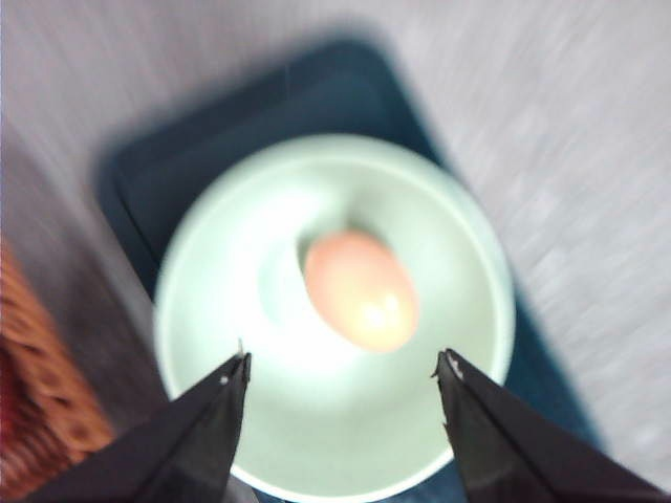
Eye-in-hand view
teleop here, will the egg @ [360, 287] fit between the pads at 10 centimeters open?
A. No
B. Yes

B

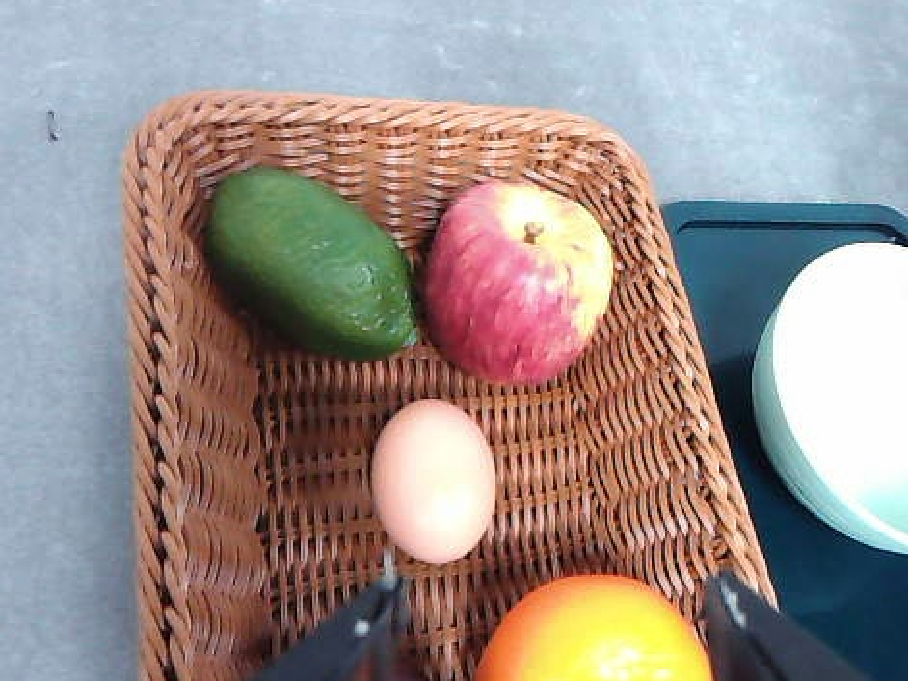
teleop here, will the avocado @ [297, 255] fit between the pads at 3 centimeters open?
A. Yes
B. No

B

